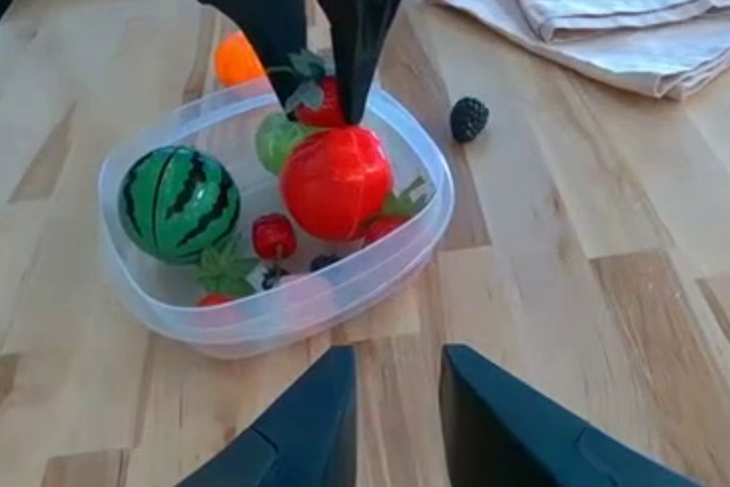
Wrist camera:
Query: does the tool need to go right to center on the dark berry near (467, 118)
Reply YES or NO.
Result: YES
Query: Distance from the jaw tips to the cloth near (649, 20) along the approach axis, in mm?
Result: roughly 375mm
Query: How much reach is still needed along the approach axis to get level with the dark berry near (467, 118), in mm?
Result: roughly 294mm
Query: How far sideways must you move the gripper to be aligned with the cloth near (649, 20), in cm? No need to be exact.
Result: 20cm right
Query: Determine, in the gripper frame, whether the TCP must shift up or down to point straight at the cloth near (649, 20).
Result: up
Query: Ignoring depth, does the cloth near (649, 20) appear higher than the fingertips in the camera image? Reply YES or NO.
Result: YES
